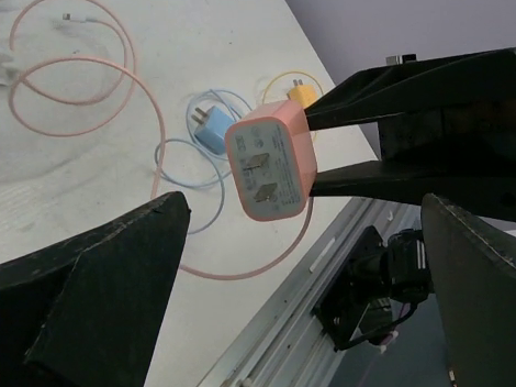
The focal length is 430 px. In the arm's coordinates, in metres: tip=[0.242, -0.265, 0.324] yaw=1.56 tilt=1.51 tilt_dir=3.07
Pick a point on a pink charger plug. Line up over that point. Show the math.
Pink charger plug: pixel (268, 144)
Going straight down, the gripper lands at: (15, 331)
Gap right in the picture ≈ -0.007 m, after correcting for the viewing angle (in raw pixels, the point is right of the landing spot)
Gap up in the picture ≈ 0.027 m
Picture right, in the arm's axes = (cos(yaw), sin(yaw)) = (cos(1.56), sin(1.56)) = (0.011, 1.000)
Picture up, in the arm's axes = (-sin(yaw), cos(yaw)) = (-1.000, 0.011)
Move = gap right × picture right + gap up × picture up = -0.007 × (0.011, 1.000) + 0.027 × (-1.000, 0.011) = (-0.027, -0.007) m
Target = tip + move = (0.242, -0.265) + (-0.027, -0.007) = (0.215, -0.272) m
Length of the move = √((-0.027)² + (-0.007)²) = 0.028 m
Lined up before moving (within 0.02 m)? 0.028 ≥ 0.02, so no
